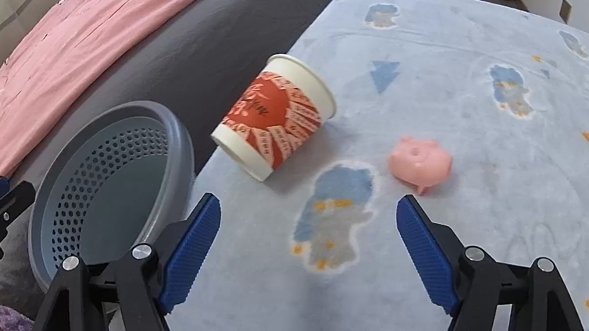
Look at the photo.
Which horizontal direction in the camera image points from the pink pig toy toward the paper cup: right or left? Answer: left
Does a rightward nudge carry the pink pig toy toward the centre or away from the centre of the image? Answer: away from the centre
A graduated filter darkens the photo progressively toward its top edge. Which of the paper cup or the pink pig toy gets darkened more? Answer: the paper cup
